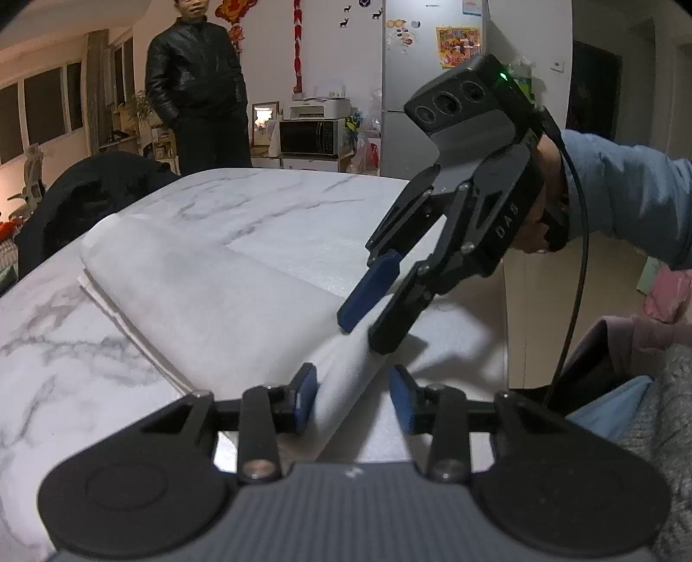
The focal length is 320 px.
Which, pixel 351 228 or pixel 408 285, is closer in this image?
pixel 408 285

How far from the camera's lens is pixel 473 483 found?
0.174 feet

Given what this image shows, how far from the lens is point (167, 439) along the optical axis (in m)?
0.062

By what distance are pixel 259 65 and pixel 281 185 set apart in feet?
8.221

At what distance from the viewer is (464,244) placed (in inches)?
6.22

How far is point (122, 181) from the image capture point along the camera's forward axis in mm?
718

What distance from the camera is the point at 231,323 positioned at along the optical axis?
202 millimetres

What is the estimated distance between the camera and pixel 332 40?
6.038 ft

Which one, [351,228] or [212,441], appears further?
[351,228]

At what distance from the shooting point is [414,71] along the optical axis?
1.407m

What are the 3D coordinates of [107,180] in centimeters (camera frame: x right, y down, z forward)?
(-69.8, -33.1, 67.0)

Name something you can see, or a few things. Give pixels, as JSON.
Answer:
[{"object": "dark jacket", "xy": [195, 87]}, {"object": "marble table", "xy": [65, 329]}]

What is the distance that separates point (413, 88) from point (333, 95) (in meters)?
0.893

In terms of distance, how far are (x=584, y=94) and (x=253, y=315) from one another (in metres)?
2.593

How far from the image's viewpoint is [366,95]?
2.016 meters

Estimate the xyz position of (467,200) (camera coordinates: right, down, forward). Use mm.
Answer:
(69, -57, 179)

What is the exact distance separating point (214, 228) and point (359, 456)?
327 millimetres

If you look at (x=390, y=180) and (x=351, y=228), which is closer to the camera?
(x=351, y=228)
